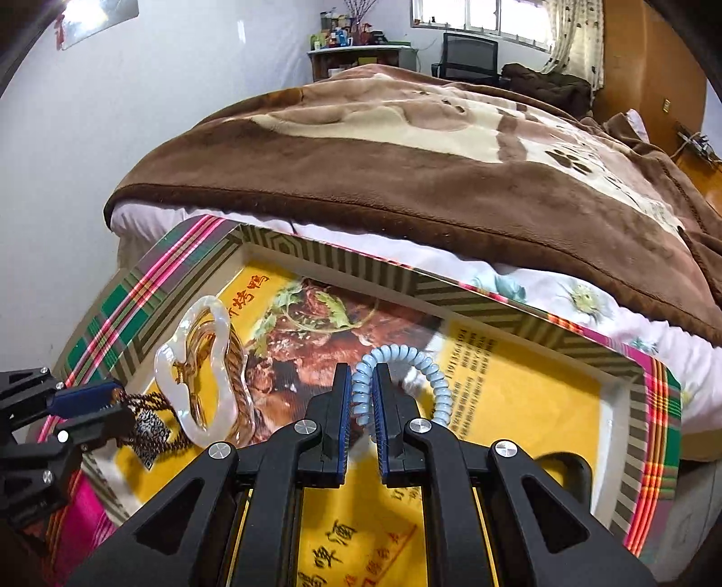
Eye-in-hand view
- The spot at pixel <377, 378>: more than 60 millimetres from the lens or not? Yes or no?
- Yes
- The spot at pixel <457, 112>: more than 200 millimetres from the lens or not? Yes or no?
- Yes
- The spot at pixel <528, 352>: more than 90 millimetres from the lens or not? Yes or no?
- Yes
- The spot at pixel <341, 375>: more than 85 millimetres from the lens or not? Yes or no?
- Yes
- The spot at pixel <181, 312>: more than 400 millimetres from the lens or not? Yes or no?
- No
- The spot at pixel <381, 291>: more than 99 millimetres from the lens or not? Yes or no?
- Yes
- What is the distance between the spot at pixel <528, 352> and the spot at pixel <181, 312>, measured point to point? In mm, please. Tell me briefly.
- Roughly 245 millimetres in a straight line.
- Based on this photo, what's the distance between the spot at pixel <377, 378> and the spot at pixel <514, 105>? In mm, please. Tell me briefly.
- About 1359 millimetres.
